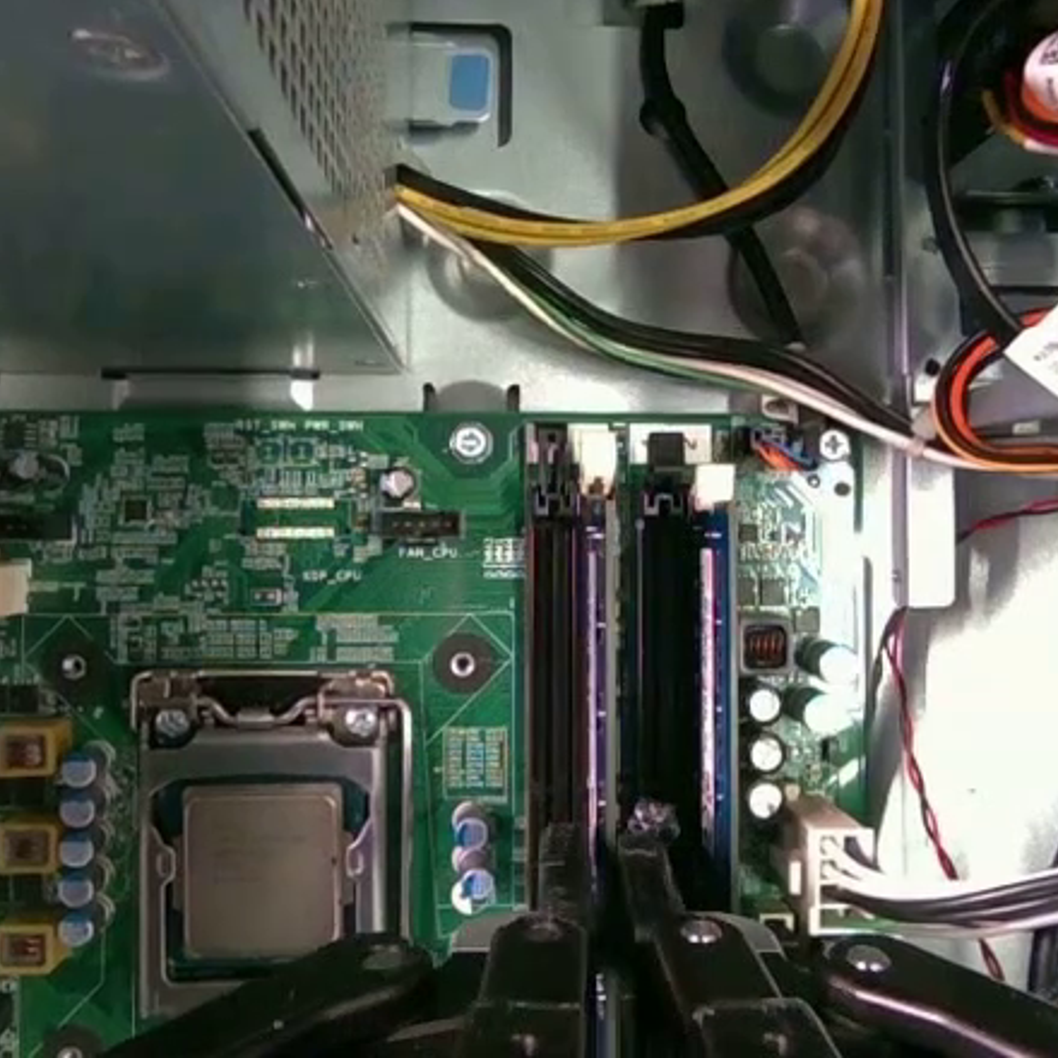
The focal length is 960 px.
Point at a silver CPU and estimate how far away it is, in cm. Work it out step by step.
Location: (275, 864)
Endpoints: (262, 785), (262, 963)
Size in the image = 963 - 785 = 178 px
Real size ≈ 3.3 cm
Depth = focal length × real size / size in the image = 960 × 3.3 / 178 = 17.8 cm
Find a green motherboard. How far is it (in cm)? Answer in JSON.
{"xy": [143, 532], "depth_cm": 18.6}
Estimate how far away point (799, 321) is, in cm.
20.4
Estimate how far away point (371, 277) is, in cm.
14.1
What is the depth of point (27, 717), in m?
0.18
